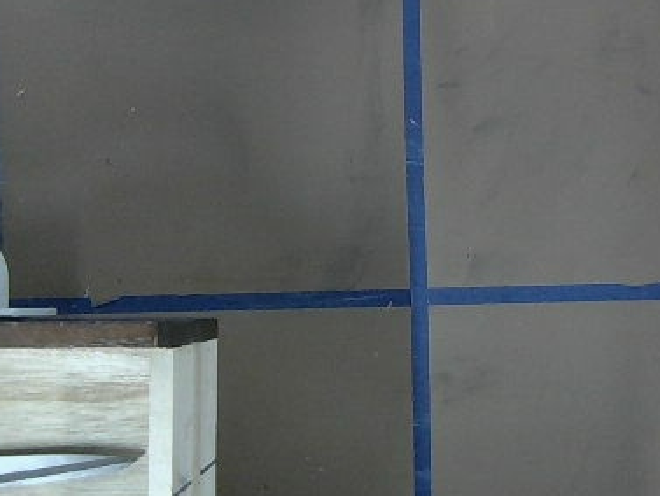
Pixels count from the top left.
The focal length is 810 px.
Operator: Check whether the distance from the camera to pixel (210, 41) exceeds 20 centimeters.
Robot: Yes
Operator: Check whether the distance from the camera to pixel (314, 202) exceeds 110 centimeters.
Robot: No
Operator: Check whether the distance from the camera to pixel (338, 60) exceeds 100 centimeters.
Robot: No
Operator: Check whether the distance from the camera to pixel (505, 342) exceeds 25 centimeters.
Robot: Yes
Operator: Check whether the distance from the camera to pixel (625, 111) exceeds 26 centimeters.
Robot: Yes
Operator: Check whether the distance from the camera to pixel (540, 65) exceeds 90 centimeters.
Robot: No
